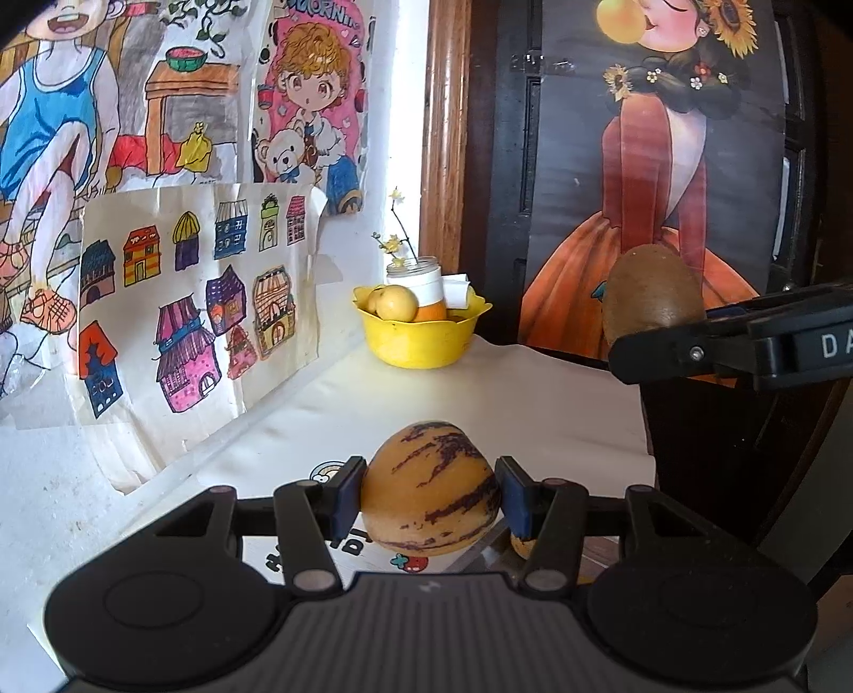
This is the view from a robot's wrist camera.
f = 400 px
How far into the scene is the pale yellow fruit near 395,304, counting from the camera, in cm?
52.7
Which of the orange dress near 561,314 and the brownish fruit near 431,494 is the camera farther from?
orange dress
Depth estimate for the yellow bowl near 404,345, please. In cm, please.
57.1
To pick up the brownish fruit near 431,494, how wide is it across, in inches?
1.9
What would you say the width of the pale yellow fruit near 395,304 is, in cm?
6.0
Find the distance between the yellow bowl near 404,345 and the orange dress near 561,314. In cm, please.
47.2
